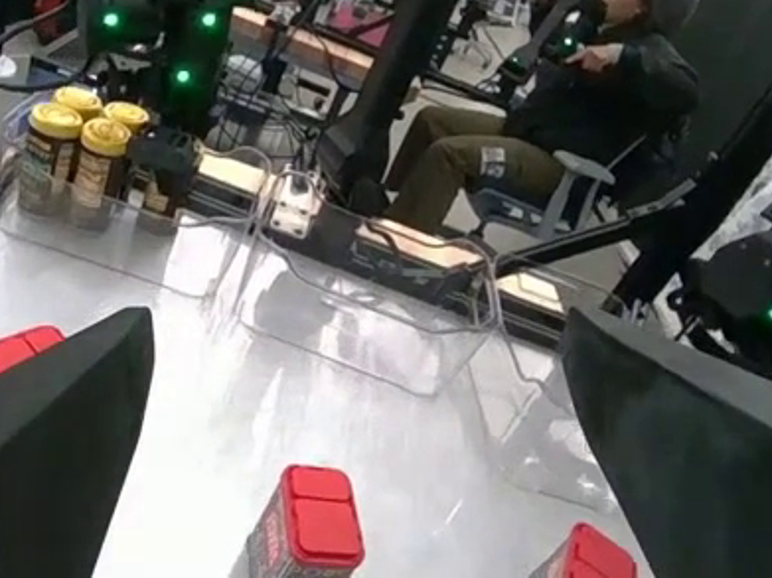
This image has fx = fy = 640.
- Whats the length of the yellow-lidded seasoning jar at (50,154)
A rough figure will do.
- 11 cm
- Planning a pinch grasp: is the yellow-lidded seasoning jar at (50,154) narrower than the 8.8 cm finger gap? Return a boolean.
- True
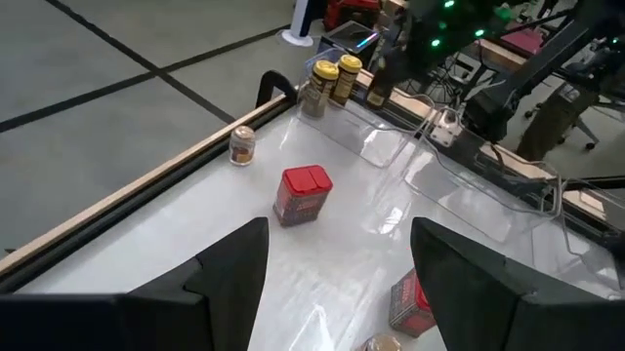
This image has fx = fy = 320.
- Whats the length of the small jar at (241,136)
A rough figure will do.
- 7 cm
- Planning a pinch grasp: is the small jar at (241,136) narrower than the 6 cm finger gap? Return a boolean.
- True
